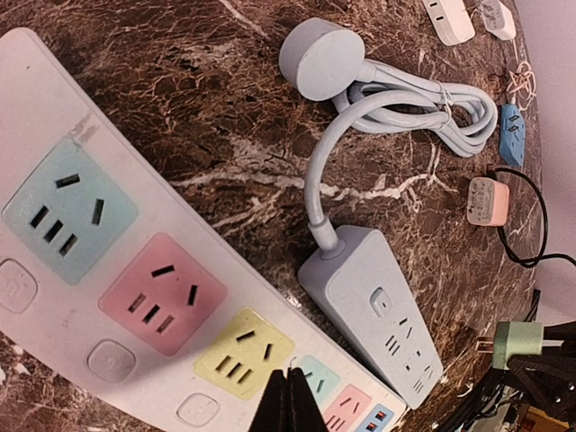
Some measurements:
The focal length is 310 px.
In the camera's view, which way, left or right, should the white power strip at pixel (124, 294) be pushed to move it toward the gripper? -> Right
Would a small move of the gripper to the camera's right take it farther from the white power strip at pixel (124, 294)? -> Yes
